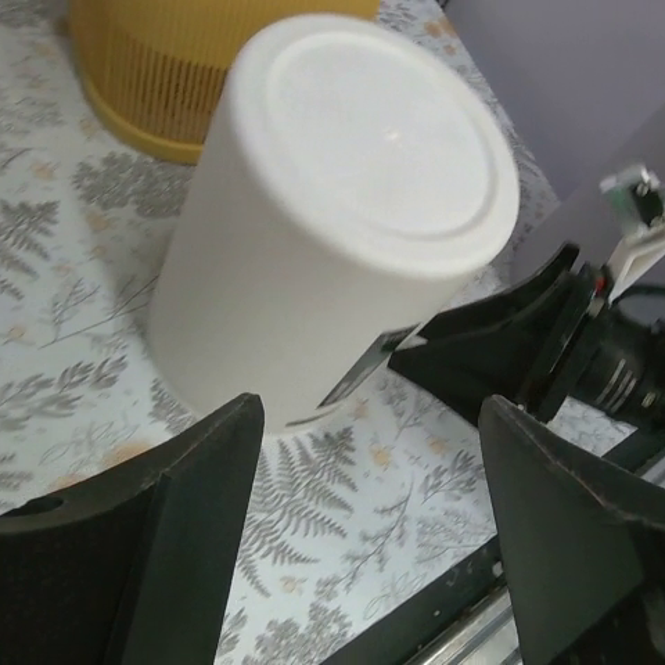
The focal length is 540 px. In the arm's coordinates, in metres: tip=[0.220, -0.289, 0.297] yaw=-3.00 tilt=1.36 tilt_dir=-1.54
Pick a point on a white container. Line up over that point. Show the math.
White container: at (353, 194)
Going straight down, the gripper lands at: (195, 526)
Error right in the image ≈ 0.011 m
Error up in the image ≈ 0.111 m
Image right, in the arm's axes = (cos(yaw), sin(yaw)) = (cos(-3.00), sin(-3.00)) = (-0.990, -0.141)
Image up, in the arm's axes = (-sin(yaw), cos(yaw)) = (0.141, -0.990)
Move = error right · image right + error up · image up = 0.011 · (-0.990, -0.141) + 0.111 · (0.141, -0.990) = (0.005, -0.111) m
Goal = tip + move = (0.220, -0.289) + (0.005, -0.111) = (0.225, -0.400) m
Distance to move = √(0.005² + (-0.111)²) = 0.111 m
Lined up before the move (within 0.02 m)? 0.111 ≥ 0.02, so no
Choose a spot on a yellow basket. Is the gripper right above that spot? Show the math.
Yellow basket: at (155, 58)
Going straight down, the gripper lands at: (195, 526)
Error right in the image ≈ -0.093 m
Error up in the image ≈ 0.326 m
Image right, in the arm's axes = (cos(yaw), sin(yaw)) = (cos(-3.00), sin(-3.00)) = (-0.990, -0.141)
Image up, in the arm's axes = (-sin(yaw), cos(yaw)) = (0.141, -0.990)
Move = error right · image right + error up · image up = -0.093 · (-0.990, -0.141) + 0.326 · (0.141, -0.990) = (0.138, -0.310) m
Goal = tip + move = (0.220, -0.289) + (0.138, -0.310) = (0.358, -0.599) m
Distance to move = √(0.138² + (-0.310)²) = 0.339 m
Lined up (within 0.02 m)? 0.339 ≥ 0.02, so no
